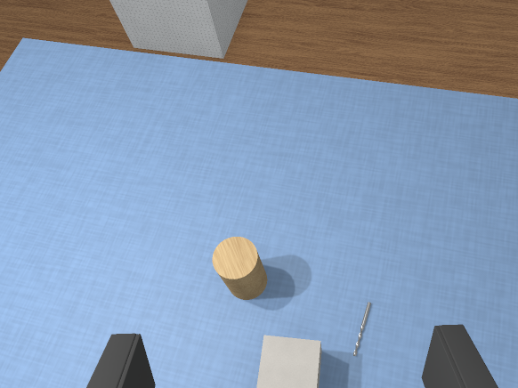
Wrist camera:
lateral offset of the cube located at (289,370) from the gripper fingers?
About 0.6 centimetres right, I think.
Looking at the image, how far left or right of the fingertips is the cylinder located at (240,267)?
Maybe 3.4 centimetres left.
Which direction, left or right, aligns the end effector with the point at (156,130)?
Looks like left.
